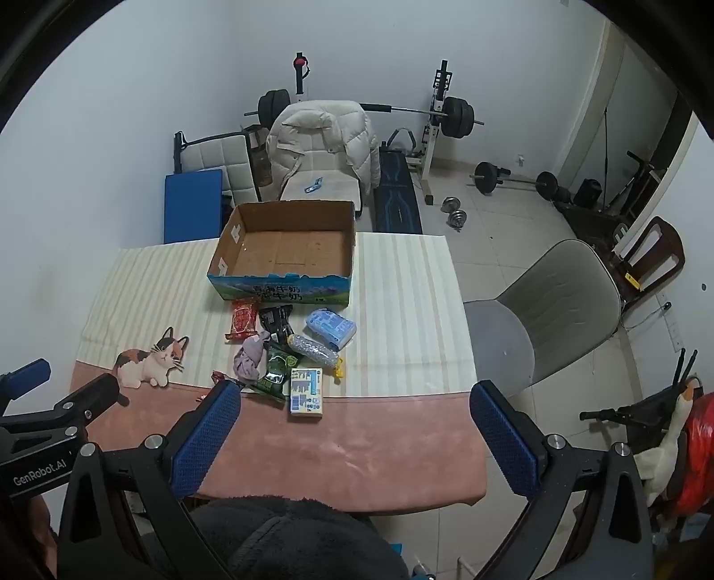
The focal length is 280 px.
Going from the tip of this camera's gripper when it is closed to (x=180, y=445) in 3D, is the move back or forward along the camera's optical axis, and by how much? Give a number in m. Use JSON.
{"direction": "back", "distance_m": 0.060}

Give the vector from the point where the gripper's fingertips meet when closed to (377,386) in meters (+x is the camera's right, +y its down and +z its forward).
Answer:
(0.044, 0.132, 0.408)

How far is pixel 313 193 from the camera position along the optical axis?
128.3 cm

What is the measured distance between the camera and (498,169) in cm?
204.2

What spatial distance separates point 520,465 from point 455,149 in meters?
2.511

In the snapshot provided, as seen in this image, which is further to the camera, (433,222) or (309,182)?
(433,222)

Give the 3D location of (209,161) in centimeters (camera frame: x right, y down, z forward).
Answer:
(-66.4, -64.4, 100.8)

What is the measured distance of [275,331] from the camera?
1.876 feet

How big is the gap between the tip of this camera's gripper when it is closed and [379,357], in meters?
0.449

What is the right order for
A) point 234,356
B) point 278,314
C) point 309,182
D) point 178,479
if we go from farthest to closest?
1. point 309,182
2. point 278,314
3. point 234,356
4. point 178,479

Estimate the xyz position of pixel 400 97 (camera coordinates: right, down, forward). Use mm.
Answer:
(340, -1547, 1631)

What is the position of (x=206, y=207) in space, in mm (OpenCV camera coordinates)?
(-639, -409, 1014)

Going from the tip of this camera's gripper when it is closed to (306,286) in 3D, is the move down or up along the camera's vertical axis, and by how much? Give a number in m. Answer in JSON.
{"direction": "up", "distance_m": 0.070}

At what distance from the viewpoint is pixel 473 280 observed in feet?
5.020

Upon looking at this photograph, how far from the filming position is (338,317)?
1.907 feet

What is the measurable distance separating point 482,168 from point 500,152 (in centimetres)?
37.2

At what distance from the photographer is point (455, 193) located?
6.457ft

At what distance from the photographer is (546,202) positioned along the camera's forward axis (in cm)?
206.4

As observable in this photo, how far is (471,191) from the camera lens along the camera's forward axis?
2.011m

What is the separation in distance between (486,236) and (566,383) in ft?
3.671

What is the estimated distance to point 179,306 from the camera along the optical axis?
620 mm

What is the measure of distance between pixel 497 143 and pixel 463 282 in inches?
57.84

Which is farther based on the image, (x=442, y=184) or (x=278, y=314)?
(x=442, y=184)

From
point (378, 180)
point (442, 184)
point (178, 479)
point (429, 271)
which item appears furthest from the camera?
point (442, 184)

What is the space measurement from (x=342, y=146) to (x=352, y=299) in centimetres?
101.3

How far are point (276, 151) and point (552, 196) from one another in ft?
8.027

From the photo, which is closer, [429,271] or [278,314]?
[278,314]
